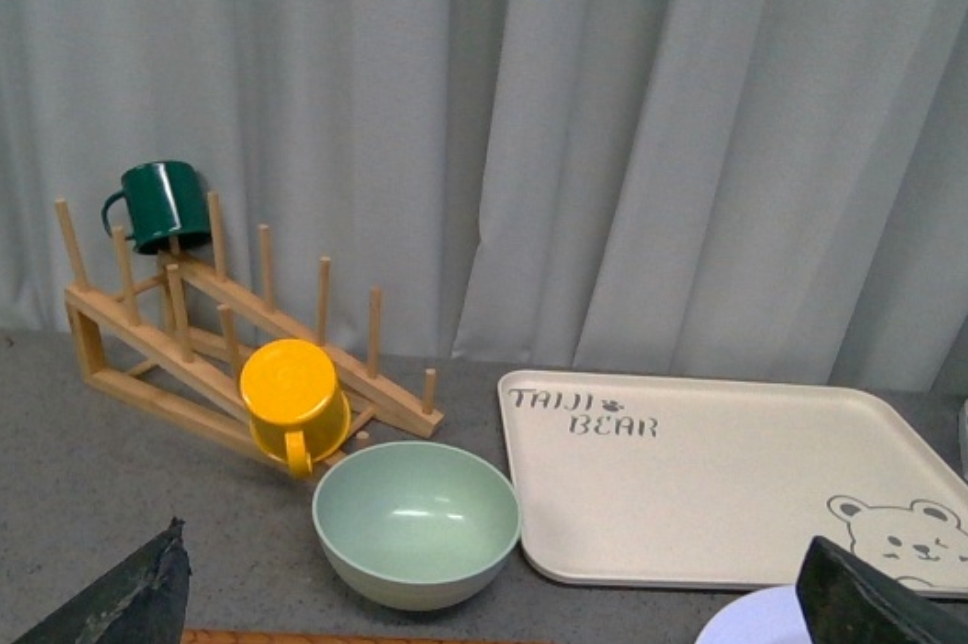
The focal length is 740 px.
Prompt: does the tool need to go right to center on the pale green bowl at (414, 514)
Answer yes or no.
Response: No.

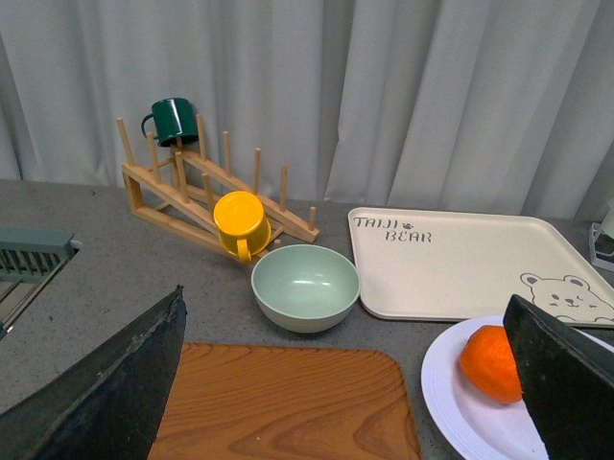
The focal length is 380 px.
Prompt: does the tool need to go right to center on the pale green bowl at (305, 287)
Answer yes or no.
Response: No.

